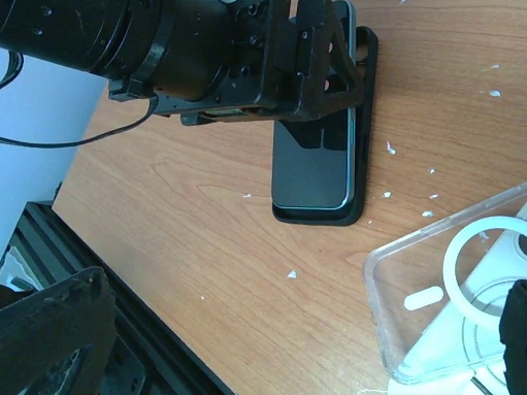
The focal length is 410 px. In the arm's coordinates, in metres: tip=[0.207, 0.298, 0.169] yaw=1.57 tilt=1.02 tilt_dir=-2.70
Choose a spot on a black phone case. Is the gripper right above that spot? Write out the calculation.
Black phone case: at (343, 217)
Spot straight below the gripper: (473, 306)
Gap right in the picture ~ -0.076 m
Gap up in the picture ~ 0.059 m
Picture right, in the arm's axes = (cos(yaw), sin(yaw)) = (cos(1.57), sin(1.57)) = (0.001, 1.000)
Picture up, in the arm's axes = (-sin(yaw), cos(yaw)) = (-1.000, 0.001)
Move = gap right * picture right + gap up * picture up = -0.076 * (0.001, 1.000) + 0.059 * (-1.000, 0.001) = (-0.059, -0.076) m
Goal = tip + move = (0.207, 0.298) + (-0.059, -0.076) = (0.148, 0.222) m
Distance to move = sqrt((-0.059)**2 + (-0.076)**2) = 0.096 m
Lined up (within 0.02 m)? 0.096 >= 0.02, so no
